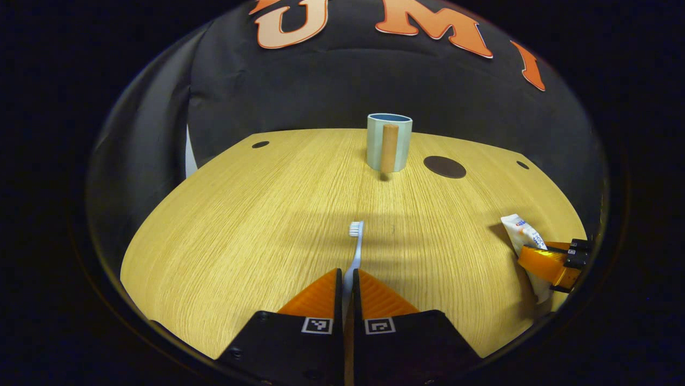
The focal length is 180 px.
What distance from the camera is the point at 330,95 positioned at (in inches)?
18.01

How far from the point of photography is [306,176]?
0.305m

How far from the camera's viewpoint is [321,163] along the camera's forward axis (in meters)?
0.342

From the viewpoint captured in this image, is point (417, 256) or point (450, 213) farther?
point (450, 213)

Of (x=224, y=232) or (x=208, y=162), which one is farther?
(x=208, y=162)

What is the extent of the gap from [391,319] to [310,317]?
41 millimetres

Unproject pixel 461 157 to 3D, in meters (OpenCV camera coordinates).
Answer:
(0.303, -0.106, 0.358)

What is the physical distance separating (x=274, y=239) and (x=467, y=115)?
0.645 meters

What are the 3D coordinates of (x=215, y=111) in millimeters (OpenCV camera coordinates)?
(-465, -343, 440)

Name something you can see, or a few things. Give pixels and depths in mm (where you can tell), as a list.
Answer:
- toothbrush (357, 260)
- counter (240, 215): 232 mm
- cup (388, 142): 236 mm

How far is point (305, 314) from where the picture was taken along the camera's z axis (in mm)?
71

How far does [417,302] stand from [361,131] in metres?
0.494

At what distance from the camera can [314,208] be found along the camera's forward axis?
23.9 centimetres

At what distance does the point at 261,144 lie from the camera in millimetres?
462

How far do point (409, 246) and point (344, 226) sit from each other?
0.085m

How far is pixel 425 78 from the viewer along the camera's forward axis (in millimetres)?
354

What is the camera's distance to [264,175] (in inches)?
12.47

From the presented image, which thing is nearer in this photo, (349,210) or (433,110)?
(349,210)
